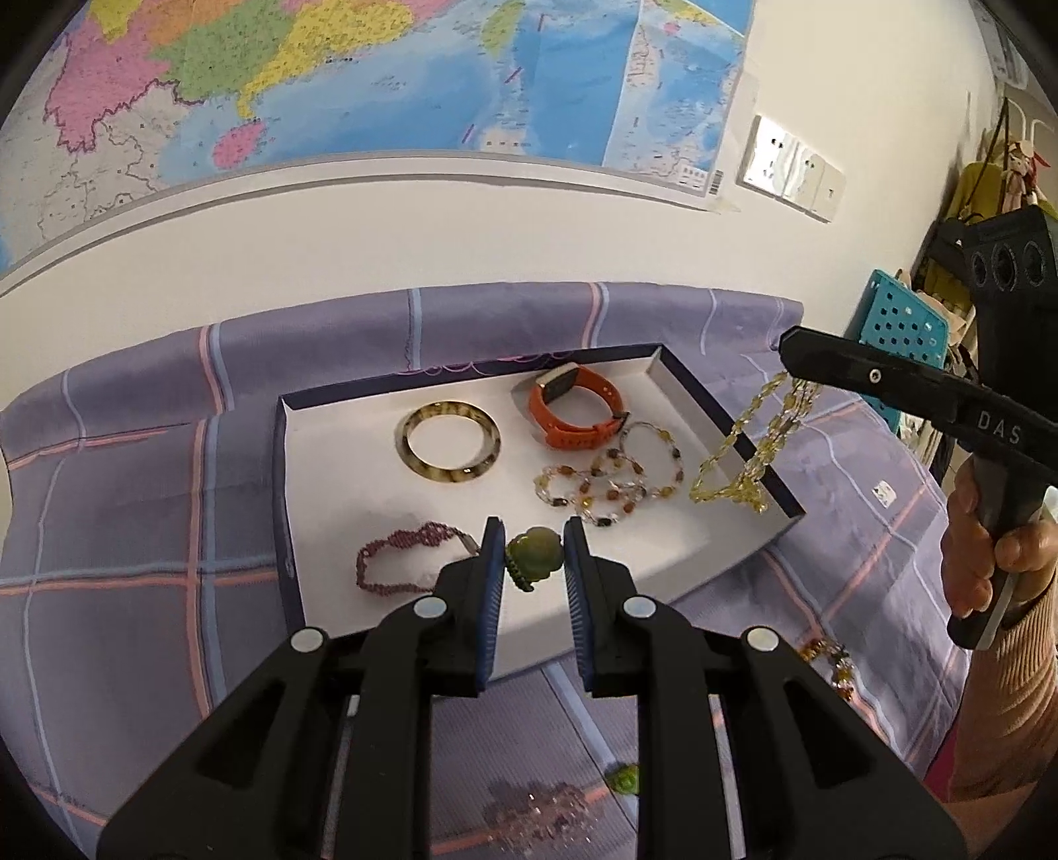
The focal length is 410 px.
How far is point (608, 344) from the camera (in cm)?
40.0
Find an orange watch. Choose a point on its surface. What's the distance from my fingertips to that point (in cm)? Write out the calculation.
Where the fingertips would meet: pixel (531, 533), depth ≈ 13.1 cm
Orange watch: pixel (567, 437), depth ≈ 25.7 cm
Forward = object depth - fingertip depth = 25.7 - 13.1 = 12.6 cm
Right of the fingertips ≈ 2.3 cm
Down from the fingertips ≈ -2.9 cm
Total distance = √(forward² + right² + down²) = √(12.6² + 2.3² + (-2.9)²) = 13.1 cm
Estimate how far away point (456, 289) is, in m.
0.313
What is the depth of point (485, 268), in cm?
31.7
